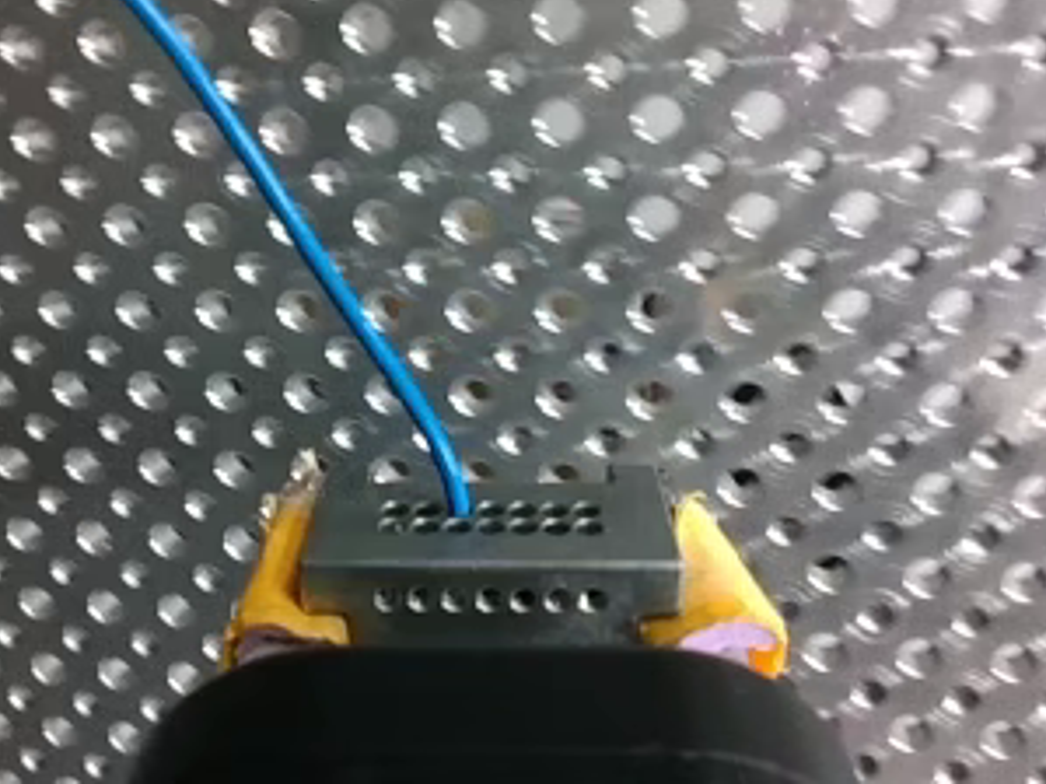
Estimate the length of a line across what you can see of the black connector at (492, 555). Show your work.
Physical size ≈ 4.3 cm
Edge pixels: (302, 553), (677, 558)
Size in pixels = √((677 - 302)² + (558 - 553)²) = 375 px
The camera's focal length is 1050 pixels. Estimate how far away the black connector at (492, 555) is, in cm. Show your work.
Distance = focal length × physical size / size in pixels = 1050 × 4.3 / 375 = 12.0 cm
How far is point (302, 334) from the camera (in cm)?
24.3
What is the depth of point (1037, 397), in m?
0.216
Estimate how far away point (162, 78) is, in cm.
23.1
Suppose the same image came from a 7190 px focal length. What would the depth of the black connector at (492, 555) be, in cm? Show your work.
Distance = focal length × physical size / size in pixels = 7190 × 4.3 / 375 = 82.4 cm
